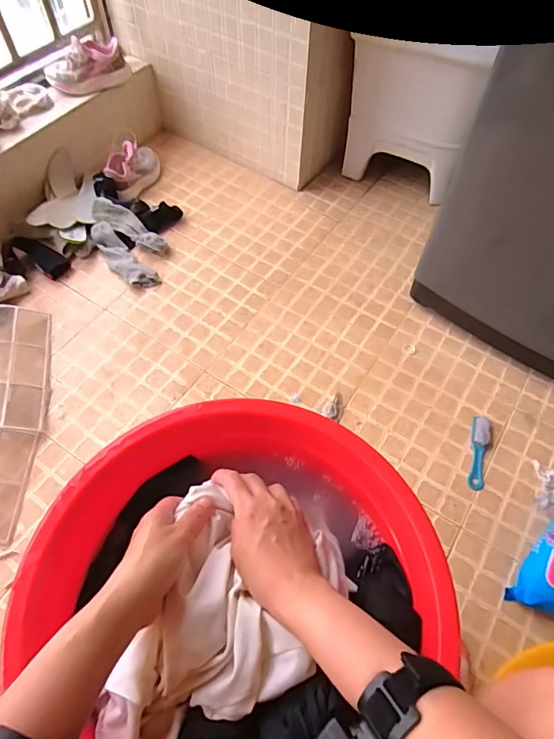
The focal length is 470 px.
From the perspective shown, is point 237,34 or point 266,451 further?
point 237,34

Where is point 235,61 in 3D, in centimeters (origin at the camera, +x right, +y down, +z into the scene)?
(-10.5, -77.7, 117.7)

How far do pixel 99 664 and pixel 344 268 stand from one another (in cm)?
103.8

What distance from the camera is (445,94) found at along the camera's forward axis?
1.12m

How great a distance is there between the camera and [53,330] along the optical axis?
1.08m

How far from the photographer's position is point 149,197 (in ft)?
4.26

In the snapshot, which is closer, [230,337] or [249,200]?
[230,337]

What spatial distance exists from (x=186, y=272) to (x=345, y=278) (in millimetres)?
407

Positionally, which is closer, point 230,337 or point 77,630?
point 77,630

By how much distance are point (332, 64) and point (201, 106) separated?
1.405 feet

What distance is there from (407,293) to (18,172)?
1.01 metres

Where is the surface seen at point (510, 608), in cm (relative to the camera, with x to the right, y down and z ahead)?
(39.5, 40.5, 78.7)

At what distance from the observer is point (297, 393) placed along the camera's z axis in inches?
40.20

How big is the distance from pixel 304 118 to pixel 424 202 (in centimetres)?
42.1

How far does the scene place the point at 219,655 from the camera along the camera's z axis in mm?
399

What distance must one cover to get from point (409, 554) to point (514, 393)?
687mm

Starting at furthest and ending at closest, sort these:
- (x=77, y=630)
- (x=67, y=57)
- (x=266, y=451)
(x=67, y=57) → (x=266, y=451) → (x=77, y=630)

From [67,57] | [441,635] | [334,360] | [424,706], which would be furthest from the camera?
[67,57]

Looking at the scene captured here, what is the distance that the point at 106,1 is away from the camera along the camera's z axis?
126.0 cm

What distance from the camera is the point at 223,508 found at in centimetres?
48.6

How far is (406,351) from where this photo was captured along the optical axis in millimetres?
1069

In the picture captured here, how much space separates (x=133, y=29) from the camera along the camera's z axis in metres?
1.29

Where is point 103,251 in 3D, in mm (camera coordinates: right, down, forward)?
(-446, -305, 1199)
